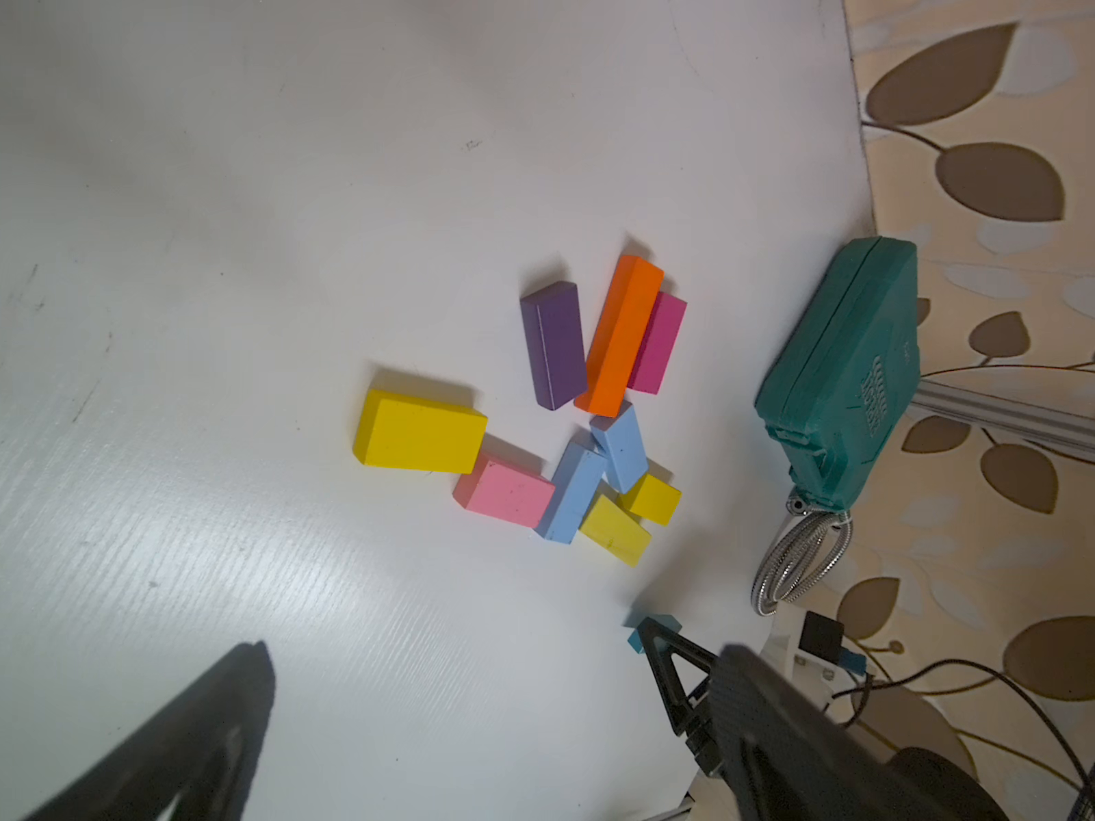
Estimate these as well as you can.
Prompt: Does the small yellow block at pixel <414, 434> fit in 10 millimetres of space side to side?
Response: no

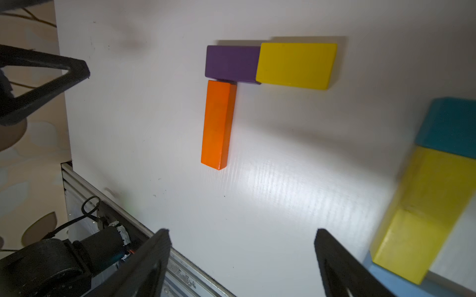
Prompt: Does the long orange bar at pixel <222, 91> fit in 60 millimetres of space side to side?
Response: yes

